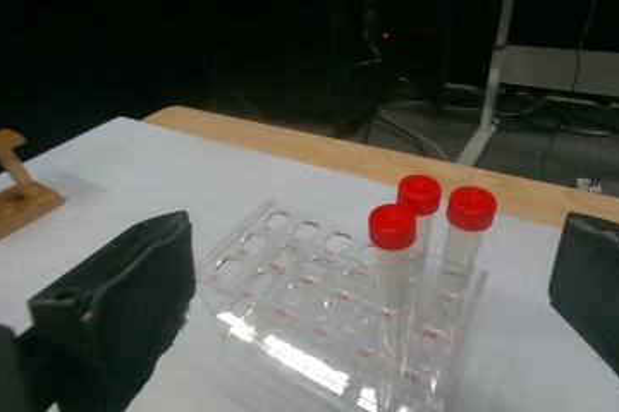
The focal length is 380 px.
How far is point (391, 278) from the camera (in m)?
0.179
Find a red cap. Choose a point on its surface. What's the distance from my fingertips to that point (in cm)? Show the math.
Where the fingertips would meet: pixel (362, 226), depth ≈ 11.2 cm
Red cap: pixel (392, 232), depth ≈ 15.7 cm
Forward = object depth − fingertip depth = 15.7 − 11.2 = 4.5 cm
Right of the fingertips ≈ 1.6 cm
Down from the fingertips ≈ 0.5 cm
Total distance = √(forward² + right² + down²) = √(4.5² + 1.6² + 0.5²) = 4.8 cm
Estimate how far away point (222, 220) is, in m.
0.372
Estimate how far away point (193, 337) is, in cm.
26.9
